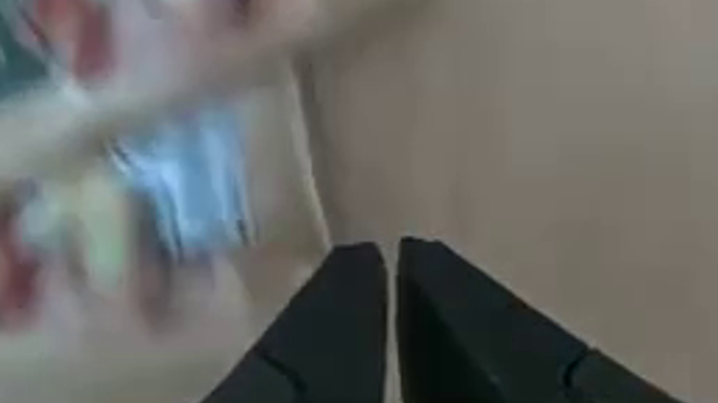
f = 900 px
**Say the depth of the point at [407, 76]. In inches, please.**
roughly 5.5in

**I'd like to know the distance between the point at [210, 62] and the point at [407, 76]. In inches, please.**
roughly 1.3in

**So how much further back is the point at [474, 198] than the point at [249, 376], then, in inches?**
roughly 2.8in

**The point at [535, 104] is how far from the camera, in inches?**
roughly 5.6in

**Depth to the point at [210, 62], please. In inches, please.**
roughly 4.9in

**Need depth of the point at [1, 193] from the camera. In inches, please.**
roughly 5.1in

